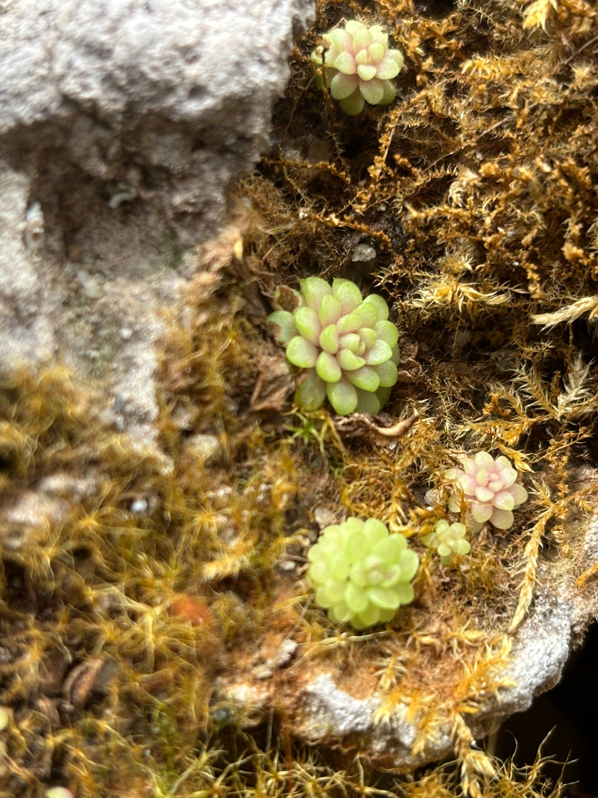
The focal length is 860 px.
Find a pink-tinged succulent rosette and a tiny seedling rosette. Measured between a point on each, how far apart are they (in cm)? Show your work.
Pink-tinged succulent rosette: pixel (359, 65), depth ≈ 9.8 cm
Tiny seedling rosette: pixel (339, 345), depth ≈ 9.9 cm
Difference in the image plane ≈ 3.2 cm
Depth difference = 9.9 − 9.8 = 0.1 cm
Distance = √(difference in the image plane² + depth difference²) = √(3.2² + 0.1²) = 3.2 cm
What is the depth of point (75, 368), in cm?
9.1
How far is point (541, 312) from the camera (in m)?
0.102
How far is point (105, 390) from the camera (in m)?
0.091
